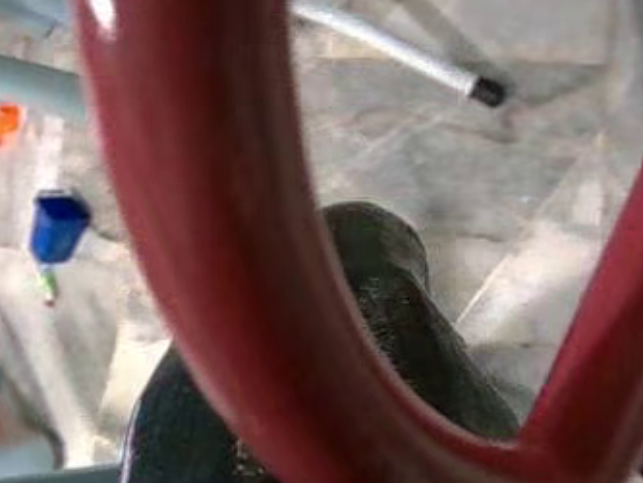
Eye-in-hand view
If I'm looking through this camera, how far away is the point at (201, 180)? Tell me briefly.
Roughly 4.5 centimetres.

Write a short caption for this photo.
Red curved frame above a grey floor

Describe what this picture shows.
A glossy dark red curved frame fills much of the close-up view, with a dark object behind it and a grey stone-like floor below, where a pale rod with a black tip and a small blue container can be seen.

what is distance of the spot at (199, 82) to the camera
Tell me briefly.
Roughly 4.2 centimetres.

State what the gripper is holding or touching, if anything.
No gripper fingers can be clearly made out, so it isn't possible to tell whether anything is being held.

